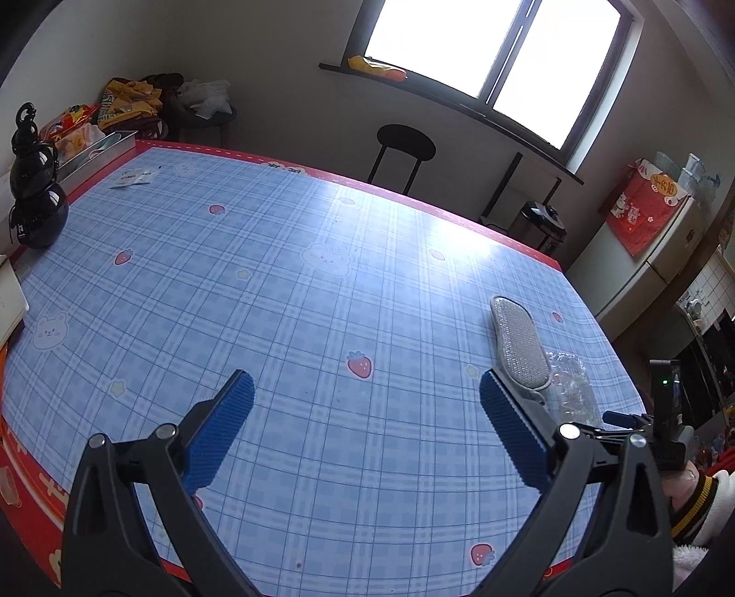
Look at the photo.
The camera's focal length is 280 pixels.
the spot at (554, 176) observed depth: 126.0 cm
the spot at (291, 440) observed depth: 20.2 cm
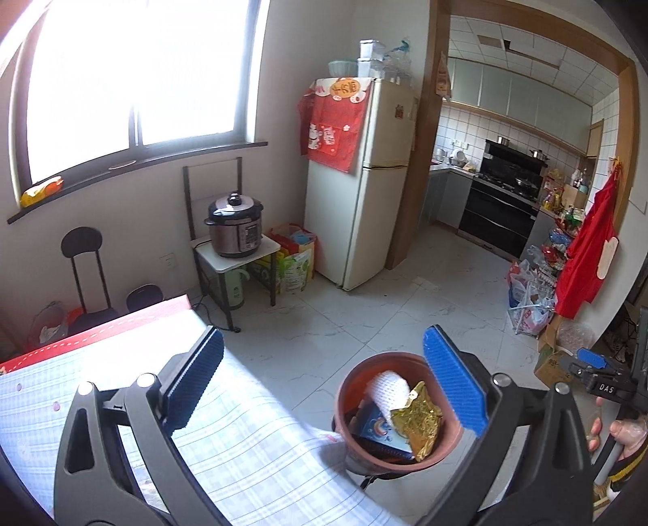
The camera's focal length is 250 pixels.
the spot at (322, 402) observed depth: 102.4 cm
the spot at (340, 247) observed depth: 159.5 cm
